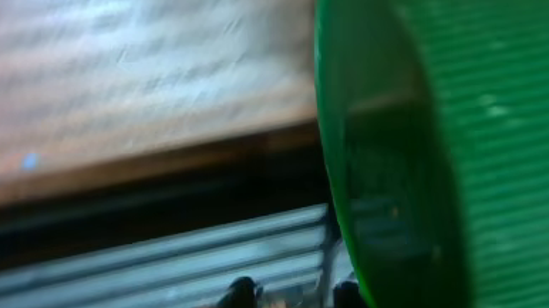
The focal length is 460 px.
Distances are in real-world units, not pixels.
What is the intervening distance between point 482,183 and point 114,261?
11.1cm

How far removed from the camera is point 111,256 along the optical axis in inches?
5.22

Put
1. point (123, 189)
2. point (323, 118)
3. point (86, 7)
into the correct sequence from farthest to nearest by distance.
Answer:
point (123, 189) > point (323, 118) > point (86, 7)

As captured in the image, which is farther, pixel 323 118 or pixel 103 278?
pixel 103 278

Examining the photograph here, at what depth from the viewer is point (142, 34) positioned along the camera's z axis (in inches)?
3.42

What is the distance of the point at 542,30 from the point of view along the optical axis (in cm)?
5.8

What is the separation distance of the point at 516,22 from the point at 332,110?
0.042 meters

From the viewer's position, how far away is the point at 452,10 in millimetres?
60

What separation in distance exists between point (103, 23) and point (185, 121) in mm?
33

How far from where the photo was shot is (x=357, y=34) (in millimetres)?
76

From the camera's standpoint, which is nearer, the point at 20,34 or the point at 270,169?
the point at 20,34

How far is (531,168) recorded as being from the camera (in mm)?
52

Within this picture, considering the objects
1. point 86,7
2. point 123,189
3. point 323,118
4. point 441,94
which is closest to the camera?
point 441,94

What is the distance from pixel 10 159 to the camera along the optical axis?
11.0cm

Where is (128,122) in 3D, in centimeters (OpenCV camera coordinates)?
(-3.3, -0.7, 10.7)

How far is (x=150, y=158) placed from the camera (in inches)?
4.73

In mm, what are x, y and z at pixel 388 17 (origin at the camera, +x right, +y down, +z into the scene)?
(17, -20, 64)

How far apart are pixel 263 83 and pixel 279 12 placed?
0.066 ft

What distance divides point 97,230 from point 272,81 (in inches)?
2.63

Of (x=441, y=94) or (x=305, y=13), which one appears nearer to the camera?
(x=441, y=94)

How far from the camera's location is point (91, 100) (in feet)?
0.325

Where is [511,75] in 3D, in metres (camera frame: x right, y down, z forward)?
(0.030, -0.010, 0.055)

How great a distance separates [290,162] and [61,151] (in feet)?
0.175
